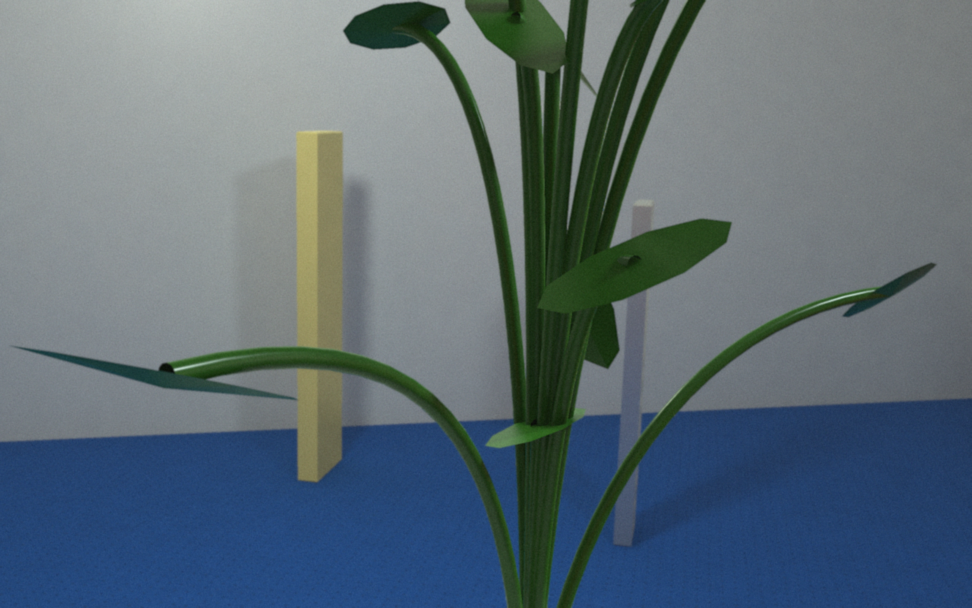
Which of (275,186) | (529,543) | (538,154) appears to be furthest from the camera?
(275,186)

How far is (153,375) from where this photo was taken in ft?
0.48

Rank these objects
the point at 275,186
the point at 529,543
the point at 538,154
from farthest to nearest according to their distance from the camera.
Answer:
the point at 275,186 → the point at 529,543 → the point at 538,154

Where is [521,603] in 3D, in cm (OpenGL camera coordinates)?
(0.9, -7.7, -26.0)

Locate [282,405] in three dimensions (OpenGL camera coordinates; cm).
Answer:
(-65.4, -32.6, -326.1)

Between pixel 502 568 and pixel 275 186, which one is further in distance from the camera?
pixel 275 186

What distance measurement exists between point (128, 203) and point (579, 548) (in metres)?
2.99

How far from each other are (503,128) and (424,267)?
1.698ft

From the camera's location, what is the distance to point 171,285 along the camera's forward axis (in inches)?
122.33

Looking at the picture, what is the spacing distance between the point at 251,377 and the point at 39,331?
0.64m

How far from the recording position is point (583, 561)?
27.4 centimetres

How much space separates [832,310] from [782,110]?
0.76 meters

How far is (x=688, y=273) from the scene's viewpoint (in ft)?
11.53

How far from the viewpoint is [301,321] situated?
2740 millimetres

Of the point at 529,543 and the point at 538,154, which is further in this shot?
the point at 529,543

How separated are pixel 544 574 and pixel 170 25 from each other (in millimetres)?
2995

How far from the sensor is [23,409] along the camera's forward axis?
307.1cm

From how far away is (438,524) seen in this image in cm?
256.1

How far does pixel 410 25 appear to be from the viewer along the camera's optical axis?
285 mm

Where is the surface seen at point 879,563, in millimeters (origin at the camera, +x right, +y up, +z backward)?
(939, -618, -2415)

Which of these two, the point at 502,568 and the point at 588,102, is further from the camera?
the point at 588,102

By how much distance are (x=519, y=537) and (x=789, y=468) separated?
116.56 inches

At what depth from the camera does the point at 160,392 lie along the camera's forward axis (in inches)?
124.42
